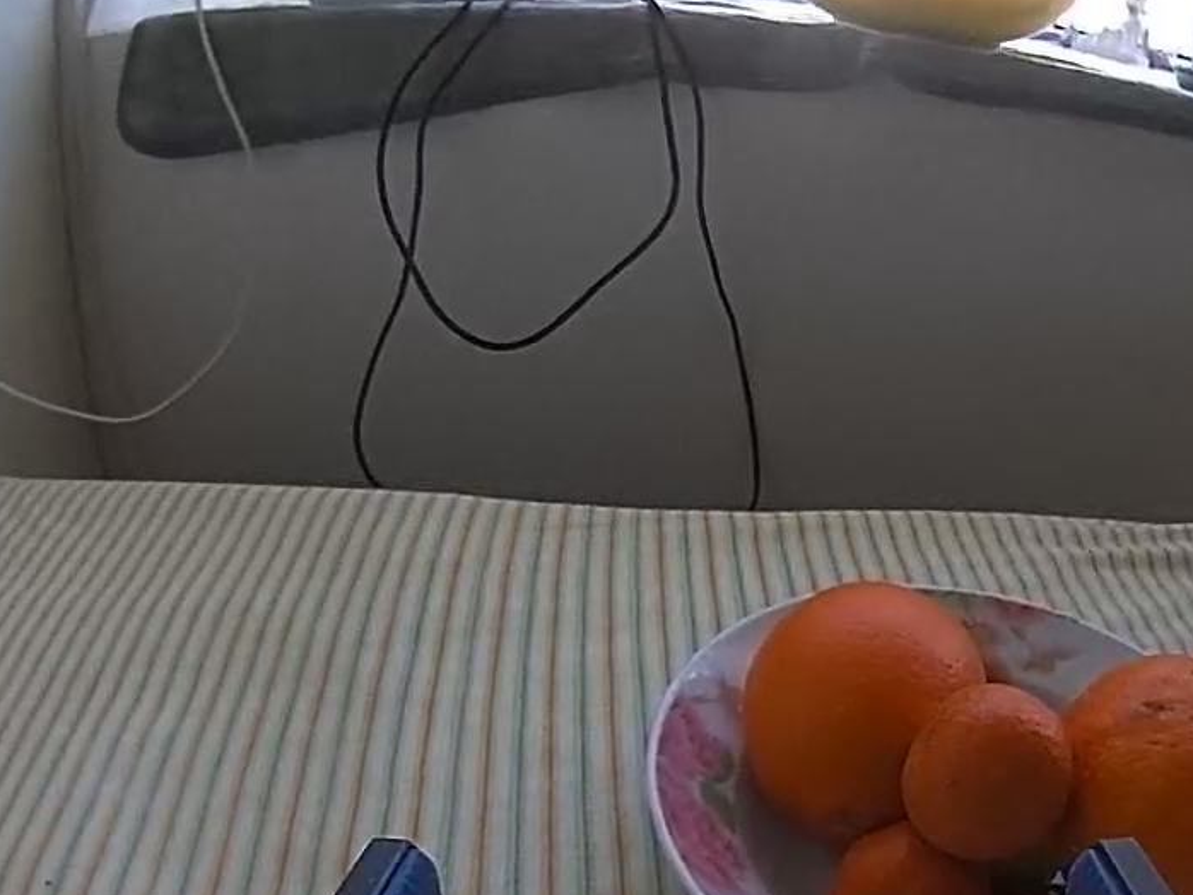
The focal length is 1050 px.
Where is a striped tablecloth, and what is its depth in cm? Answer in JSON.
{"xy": [93, 810], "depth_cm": 25.4}
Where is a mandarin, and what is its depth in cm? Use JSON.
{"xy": [990, 769], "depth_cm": 21.5}
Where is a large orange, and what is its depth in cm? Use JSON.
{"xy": [857, 706], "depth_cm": 24.8}
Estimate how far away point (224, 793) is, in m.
0.27
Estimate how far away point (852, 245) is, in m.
0.57
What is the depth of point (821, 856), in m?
0.27
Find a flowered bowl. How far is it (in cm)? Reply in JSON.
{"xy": [705, 810], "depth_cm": 25.8}
